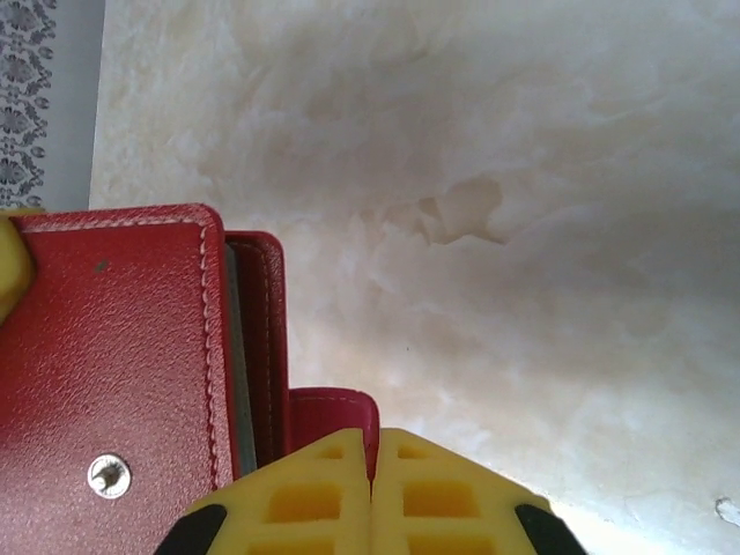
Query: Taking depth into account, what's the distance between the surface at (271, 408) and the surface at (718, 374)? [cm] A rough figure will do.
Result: Roughly 12 cm
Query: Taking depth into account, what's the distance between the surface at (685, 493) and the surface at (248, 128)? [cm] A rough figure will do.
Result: Roughly 29 cm
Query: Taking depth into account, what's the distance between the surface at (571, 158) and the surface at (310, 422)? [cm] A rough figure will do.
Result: Roughly 12 cm
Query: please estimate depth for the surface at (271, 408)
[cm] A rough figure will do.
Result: Roughly 9 cm
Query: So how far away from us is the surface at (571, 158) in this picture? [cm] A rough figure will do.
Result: Roughly 16 cm
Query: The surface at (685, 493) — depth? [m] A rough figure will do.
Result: Roughly 0.13 m
